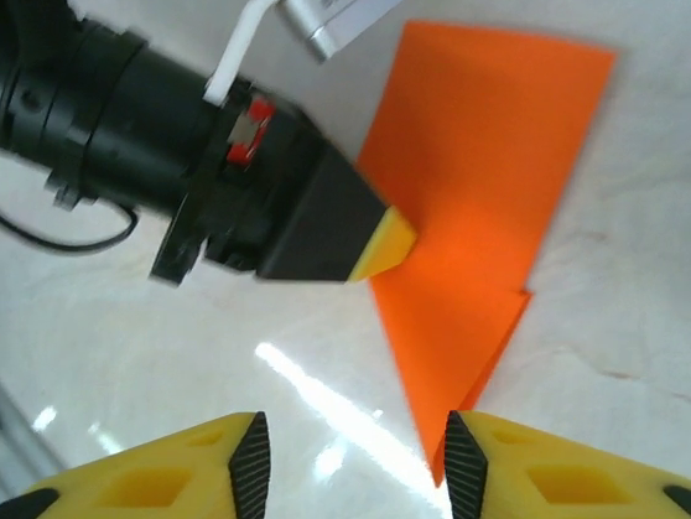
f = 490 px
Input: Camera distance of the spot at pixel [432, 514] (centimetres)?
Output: roughly 21.5 cm
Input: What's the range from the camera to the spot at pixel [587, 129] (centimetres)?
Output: roughly 19.6 cm
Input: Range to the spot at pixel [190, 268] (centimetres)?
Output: roughly 15.6 cm
